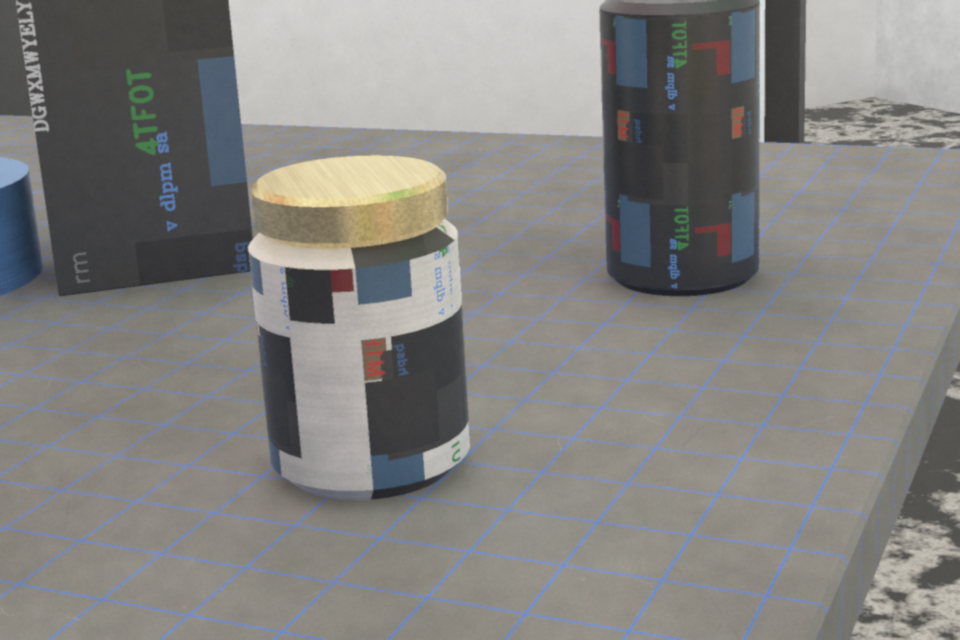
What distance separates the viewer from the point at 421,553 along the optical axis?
17.57 inches

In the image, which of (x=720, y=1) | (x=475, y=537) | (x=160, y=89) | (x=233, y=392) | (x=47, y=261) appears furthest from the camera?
(x=47, y=261)

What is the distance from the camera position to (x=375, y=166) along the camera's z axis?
0.488 m

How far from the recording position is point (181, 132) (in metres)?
0.700

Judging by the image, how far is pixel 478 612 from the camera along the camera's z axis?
1.352ft

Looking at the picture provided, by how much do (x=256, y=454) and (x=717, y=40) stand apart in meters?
0.251

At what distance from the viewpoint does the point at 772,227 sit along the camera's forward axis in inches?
29.67

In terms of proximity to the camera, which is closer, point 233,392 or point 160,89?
point 233,392

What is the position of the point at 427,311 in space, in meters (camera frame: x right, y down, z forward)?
(-0.016, -0.003, 0.467)

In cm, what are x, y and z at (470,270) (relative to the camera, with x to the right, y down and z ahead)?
(-0.4, -2.2, 71.2)

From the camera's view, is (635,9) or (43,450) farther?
(635,9)

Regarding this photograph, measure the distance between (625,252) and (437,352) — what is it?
0.677 feet

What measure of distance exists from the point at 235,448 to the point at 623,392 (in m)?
0.138

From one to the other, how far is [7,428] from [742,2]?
32.7 centimetres

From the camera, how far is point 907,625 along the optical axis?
6.210 ft

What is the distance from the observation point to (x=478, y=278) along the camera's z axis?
27.53 inches

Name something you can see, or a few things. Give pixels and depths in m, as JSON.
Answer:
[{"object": "can", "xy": [681, 143], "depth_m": 0.634}]

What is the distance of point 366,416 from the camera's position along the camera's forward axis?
467 mm
